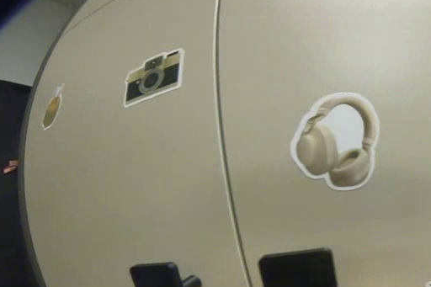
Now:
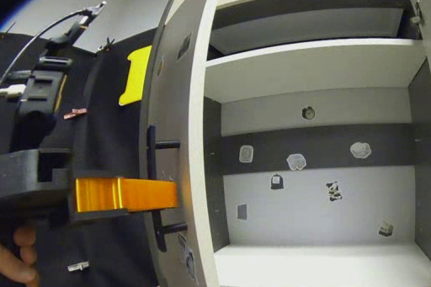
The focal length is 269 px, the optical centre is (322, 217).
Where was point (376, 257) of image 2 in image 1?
out of view
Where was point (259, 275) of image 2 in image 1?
out of view
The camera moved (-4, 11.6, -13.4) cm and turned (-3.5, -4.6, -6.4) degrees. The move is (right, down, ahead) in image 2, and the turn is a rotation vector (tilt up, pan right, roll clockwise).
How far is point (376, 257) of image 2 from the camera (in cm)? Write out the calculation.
Same point in image 1: out of view, so can't triangulate
Depth by eye ≈ 57.8 cm
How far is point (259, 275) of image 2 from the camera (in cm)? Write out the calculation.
Same point in image 1: out of view, so can't triangulate
Depth by eye ≈ 49.8 cm
